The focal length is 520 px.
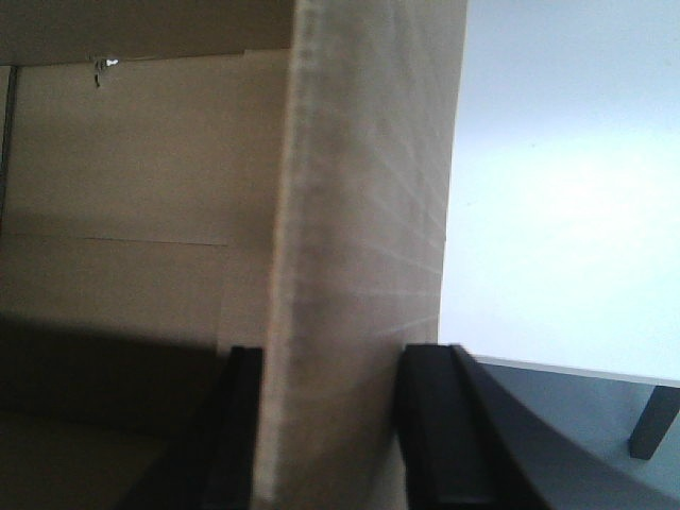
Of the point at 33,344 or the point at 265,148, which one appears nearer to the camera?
the point at 265,148

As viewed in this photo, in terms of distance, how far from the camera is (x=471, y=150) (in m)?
0.556

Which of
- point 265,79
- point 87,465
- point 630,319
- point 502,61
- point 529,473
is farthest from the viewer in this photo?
point 502,61

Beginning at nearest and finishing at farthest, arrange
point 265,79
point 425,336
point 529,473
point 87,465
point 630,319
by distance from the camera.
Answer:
point 529,473, point 425,336, point 87,465, point 265,79, point 630,319

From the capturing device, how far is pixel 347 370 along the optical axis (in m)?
0.079

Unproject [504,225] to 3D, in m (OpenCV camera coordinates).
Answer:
(0.161, -0.011, 0.514)

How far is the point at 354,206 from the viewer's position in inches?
3.14

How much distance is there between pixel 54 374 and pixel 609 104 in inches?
21.89

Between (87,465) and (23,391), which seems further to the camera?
(23,391)

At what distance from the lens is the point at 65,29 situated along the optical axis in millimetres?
342

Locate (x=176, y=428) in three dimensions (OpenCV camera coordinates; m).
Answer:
(-0.108, 0.127, 0.351)

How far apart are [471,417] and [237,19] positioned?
0.290 m

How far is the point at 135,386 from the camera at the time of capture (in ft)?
1.169

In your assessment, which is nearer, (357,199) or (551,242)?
(357,199)

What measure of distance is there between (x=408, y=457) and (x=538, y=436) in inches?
0.86

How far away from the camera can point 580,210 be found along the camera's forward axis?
1.632ft

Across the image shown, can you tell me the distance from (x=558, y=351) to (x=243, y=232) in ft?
0.834

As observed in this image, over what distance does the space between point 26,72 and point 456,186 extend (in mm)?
395

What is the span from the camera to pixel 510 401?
0.282ft

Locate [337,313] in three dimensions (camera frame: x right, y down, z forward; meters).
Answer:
(0.000, 0.011, 0.075)

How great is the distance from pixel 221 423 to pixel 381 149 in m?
0.053

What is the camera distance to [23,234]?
406mm

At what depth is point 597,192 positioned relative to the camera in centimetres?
50.0
